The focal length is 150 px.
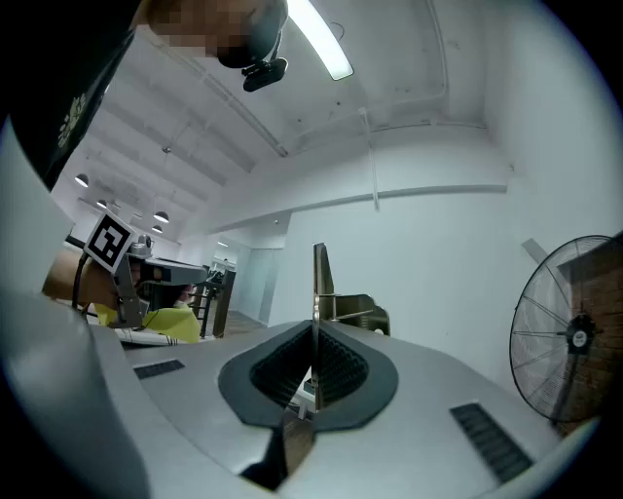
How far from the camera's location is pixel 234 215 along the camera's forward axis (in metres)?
2.712

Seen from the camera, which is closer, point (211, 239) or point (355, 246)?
point (355, 246)

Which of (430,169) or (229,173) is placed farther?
(229,173)

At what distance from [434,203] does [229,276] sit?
2.881 m

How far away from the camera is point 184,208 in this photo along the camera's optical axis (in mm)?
4969

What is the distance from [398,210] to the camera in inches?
45.68

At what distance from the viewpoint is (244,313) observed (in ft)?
14.820

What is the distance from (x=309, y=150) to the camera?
2113 millimetres

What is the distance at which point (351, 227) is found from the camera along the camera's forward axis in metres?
1.348

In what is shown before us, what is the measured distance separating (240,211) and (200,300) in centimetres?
209.2

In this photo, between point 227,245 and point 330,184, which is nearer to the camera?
point 330,184

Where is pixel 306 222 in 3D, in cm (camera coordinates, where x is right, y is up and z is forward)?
(-9.2, 29.7, 167.0)

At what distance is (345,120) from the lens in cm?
166.9

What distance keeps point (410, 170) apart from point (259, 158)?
3.016 metres

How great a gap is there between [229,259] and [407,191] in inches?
214.27

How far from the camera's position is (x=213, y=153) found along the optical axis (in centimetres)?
280.4

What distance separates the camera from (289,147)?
2283 mm

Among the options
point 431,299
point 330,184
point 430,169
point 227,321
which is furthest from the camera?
point 227,321

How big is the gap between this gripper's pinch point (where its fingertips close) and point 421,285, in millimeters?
1121

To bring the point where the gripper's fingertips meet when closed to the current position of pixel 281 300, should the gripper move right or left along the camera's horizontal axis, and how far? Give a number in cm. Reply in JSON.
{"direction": "left", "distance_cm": 33.5}

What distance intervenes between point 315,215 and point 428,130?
5.551 ft

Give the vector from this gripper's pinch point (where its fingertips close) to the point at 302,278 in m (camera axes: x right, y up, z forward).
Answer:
(-0.112, -0.245, 1.339)

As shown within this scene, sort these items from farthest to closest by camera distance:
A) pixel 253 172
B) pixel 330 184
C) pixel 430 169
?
pixel 253 172, pixel 330 184, pixel 430 169

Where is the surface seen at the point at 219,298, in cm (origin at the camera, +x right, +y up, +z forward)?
(-158.7, -84.2, 214.3)

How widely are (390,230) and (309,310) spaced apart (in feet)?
3.301

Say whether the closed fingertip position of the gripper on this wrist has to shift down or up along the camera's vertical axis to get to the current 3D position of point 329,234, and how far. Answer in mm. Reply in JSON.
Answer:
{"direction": "up", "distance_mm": 194}

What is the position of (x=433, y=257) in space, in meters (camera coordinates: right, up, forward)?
(0.875, -0.068, 0.901)
